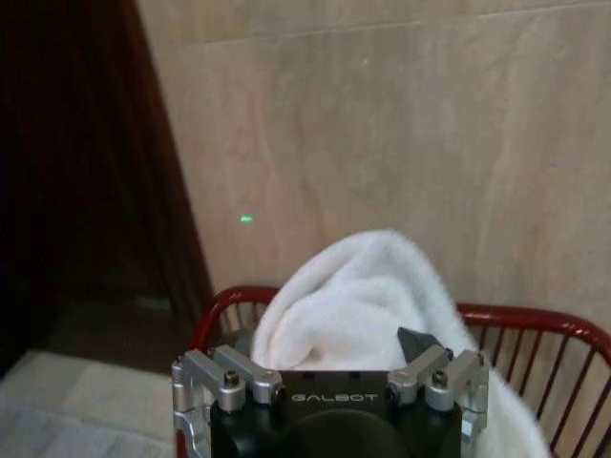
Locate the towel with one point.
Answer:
[353,296]

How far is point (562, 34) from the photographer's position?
0.224m

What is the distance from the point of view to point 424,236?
316 millimetres

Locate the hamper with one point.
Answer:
[535, 319]

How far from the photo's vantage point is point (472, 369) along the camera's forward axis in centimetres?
14.9

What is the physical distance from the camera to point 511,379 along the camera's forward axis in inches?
13.11

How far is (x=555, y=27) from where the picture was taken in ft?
0.734
